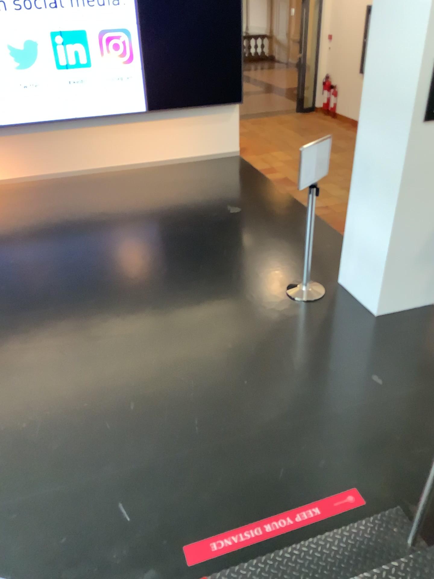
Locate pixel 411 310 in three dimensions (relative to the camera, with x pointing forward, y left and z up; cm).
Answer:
(408, -168, -23)

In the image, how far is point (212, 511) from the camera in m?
2.53

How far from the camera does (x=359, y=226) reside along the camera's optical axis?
402 centimetres

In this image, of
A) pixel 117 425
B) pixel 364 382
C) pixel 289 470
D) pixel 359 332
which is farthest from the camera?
pixel 359 332

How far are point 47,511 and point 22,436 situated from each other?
605 millimetres

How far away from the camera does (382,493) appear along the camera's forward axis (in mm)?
2604

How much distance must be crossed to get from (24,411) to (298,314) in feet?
7.44

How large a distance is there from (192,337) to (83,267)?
67.5 inches

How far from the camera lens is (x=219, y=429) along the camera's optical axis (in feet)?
9.92

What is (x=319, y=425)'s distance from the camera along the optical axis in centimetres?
303

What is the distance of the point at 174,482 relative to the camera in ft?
8.85

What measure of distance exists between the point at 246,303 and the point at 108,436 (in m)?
1.77

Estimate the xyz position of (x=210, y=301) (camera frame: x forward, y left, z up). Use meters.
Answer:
(4.32, 0.05, -0.16)

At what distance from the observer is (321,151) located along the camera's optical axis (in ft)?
13.1

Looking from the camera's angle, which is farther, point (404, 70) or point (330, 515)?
point (404, 70)

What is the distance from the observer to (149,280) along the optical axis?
4.66 meters

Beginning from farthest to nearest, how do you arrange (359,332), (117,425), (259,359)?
(359,332) > (259,359) > (117,425)

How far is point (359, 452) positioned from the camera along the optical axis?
284 centimetres

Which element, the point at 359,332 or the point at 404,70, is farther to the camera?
the point at 359,332

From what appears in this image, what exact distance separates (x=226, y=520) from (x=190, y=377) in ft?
3.74

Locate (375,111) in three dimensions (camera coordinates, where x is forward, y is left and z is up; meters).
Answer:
(3.49, -1.17, 1.26)

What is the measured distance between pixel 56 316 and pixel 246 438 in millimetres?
2108

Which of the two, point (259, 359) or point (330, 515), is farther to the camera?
point (259, 359)
